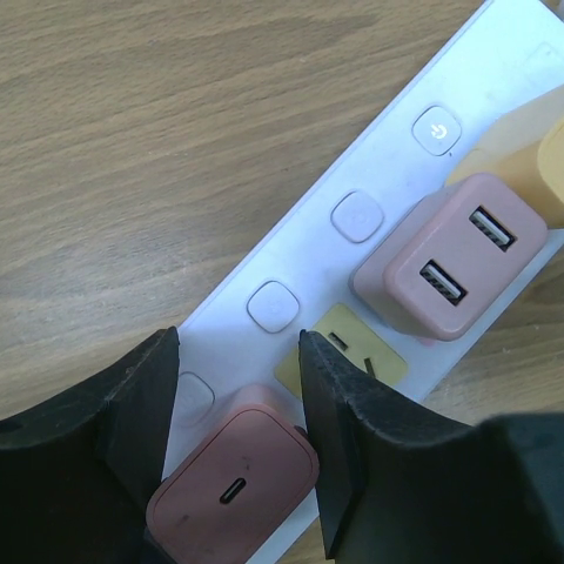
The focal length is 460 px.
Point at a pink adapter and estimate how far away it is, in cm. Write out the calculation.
Pixel: (252, 470)
Edge pixels: (194, 451), (279, 523)
Apparent size = √((279 − 194)² + (523 − 451)²) = 111 px
Physical size ≈ 2.6 cm
Distance = focal length × physical size / apparent size = 460 × 2.6 / 111 = 10.8 cm
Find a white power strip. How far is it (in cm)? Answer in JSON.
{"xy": [514, 52], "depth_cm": 15.8}
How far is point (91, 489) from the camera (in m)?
0.074
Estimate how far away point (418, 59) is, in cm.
18.8
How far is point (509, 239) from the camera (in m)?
0.111
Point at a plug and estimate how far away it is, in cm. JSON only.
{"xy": [557, 149], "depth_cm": 10.7}
